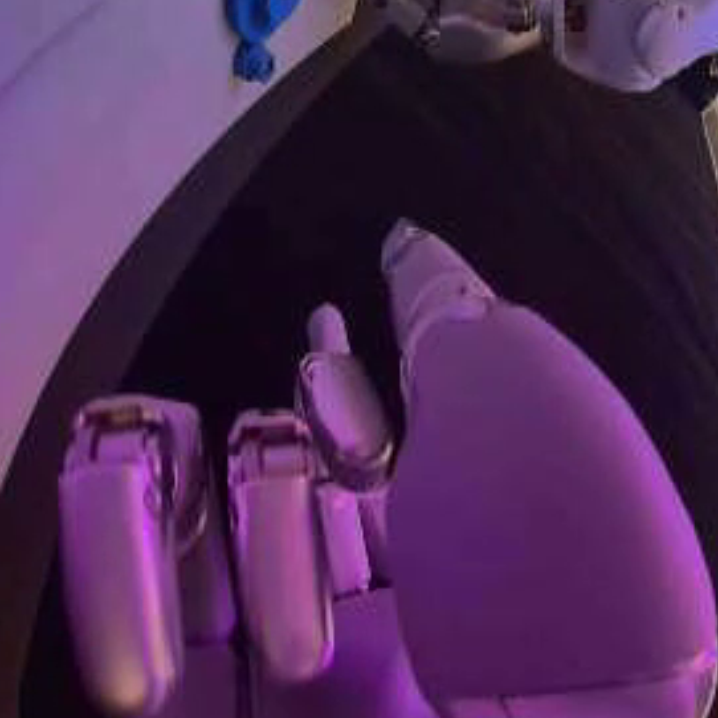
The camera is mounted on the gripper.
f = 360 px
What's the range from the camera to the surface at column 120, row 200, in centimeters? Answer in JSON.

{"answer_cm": 16.1}

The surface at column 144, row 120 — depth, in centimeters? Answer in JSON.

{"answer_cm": 14.9}

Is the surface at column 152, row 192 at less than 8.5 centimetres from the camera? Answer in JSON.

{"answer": false}

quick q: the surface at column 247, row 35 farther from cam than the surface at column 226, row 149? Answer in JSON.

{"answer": false}

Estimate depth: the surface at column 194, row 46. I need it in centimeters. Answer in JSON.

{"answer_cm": 15.1}

